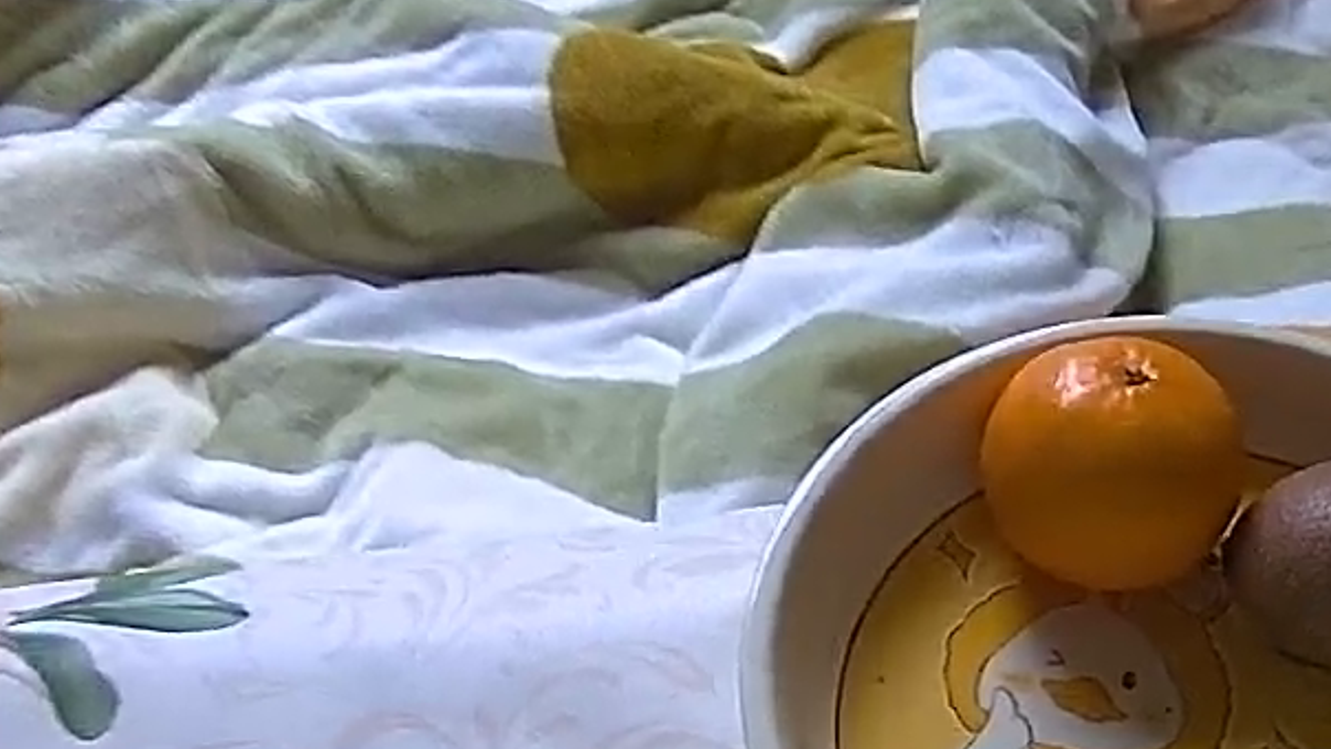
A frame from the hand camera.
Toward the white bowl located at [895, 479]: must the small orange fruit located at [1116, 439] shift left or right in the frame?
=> Left.
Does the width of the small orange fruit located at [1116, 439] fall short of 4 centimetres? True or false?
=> False.
